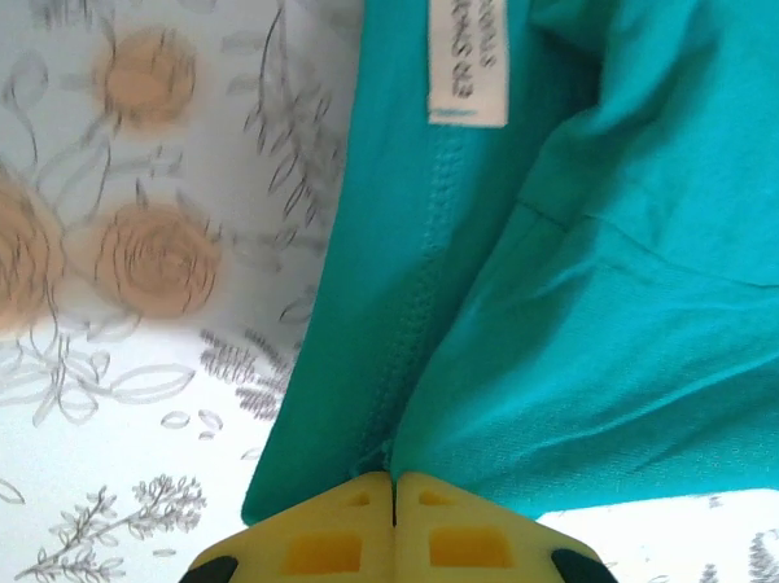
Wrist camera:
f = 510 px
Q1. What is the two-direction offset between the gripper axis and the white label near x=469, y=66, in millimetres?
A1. 16 right and 72 up

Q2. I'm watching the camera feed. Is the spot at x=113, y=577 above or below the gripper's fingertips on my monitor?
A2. below

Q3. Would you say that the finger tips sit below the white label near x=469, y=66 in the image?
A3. yes

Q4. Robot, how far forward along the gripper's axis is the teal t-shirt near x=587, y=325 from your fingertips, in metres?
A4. 0.034

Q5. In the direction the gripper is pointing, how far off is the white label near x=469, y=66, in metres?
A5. 0.051

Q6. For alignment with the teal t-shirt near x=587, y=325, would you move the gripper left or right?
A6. right

